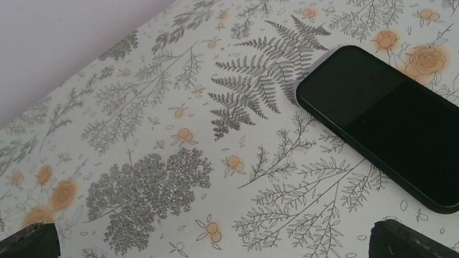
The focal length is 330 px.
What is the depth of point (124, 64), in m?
0.398
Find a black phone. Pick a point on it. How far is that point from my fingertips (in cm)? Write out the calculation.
Where the fingertips would meet: at (212, 240), depth ≈ 9.5 cm
Black phone: at (440, 152), depth ≈ 24.4 cm
Ahead = object depth − fingertip depth = 24.4 − 9.5 = 14.9 cm
Right of the fingertips ≈ 17.2 cm
Down from the fingertips ≈ -1.1 cm
Distance = √(ahead² + right² + down²) = √(14.9² + 17.2² + (-1.1)²) = 22.8 cm
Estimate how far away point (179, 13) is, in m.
0.408
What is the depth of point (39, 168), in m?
0.367
